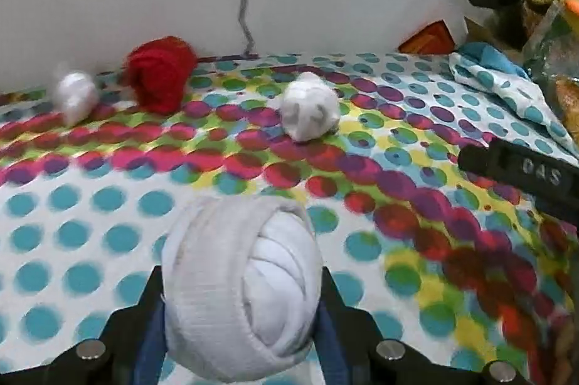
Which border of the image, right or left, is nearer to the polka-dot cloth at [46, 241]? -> Left.
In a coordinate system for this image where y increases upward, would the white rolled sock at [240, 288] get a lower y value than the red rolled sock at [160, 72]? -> Yes.
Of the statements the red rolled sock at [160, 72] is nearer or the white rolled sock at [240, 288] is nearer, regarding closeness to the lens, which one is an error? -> The red rolled sock is nearer.
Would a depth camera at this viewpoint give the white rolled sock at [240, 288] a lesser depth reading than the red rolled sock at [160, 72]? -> Yes.
